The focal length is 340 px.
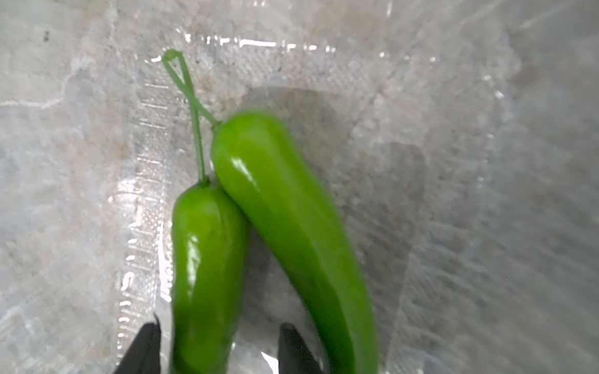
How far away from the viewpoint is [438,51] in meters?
0.10

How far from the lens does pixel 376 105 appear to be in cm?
10.2

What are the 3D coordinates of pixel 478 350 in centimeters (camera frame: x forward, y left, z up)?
(11.4, -4.8, -4.1)

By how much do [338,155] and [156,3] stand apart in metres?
0.07

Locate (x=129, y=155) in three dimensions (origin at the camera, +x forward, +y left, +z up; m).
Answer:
(0.108, 0.058, 0.010)

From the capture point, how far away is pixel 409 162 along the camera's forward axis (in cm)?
10.5

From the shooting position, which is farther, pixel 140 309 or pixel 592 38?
pixel 140 309

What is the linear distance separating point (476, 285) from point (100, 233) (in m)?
0.12

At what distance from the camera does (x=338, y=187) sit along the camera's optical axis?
107mm

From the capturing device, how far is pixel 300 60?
0.10 metres

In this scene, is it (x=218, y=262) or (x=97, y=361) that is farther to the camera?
(x=97, y=361)

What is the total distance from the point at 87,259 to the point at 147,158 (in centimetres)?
4.4

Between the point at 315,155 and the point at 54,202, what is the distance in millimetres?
96

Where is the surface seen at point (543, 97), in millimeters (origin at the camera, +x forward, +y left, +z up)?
(99, -59, 22)

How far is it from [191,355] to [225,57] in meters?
0.08

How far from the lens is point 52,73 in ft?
0.34

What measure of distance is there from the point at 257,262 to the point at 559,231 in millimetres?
80

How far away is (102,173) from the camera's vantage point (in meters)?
0.11

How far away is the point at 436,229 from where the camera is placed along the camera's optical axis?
10.8 cm

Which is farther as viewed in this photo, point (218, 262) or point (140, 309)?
point (140, 309)

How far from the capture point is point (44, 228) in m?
0.12
